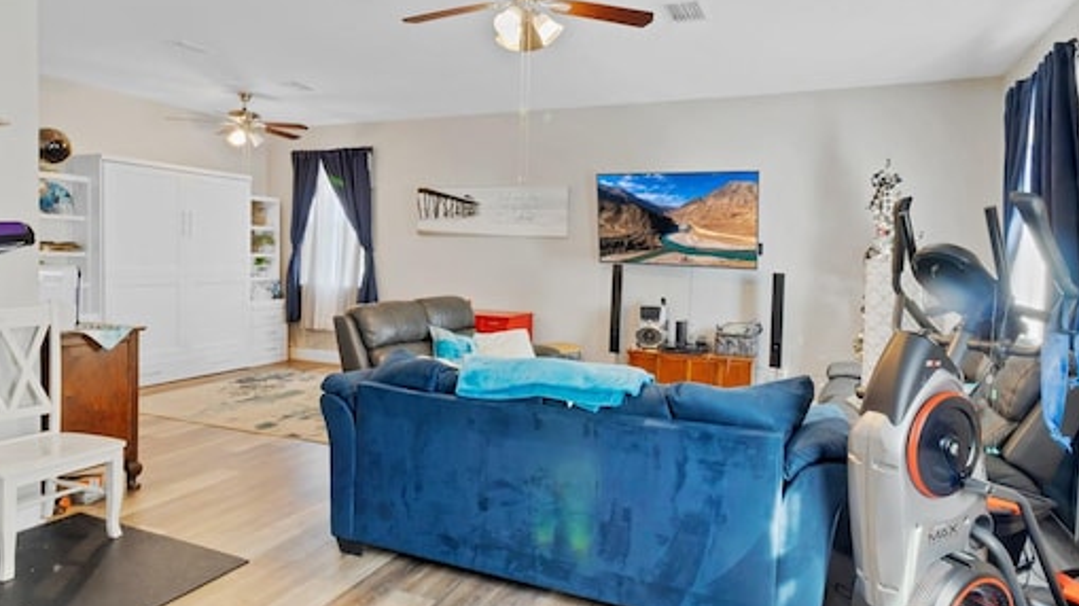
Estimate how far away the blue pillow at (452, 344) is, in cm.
458.2
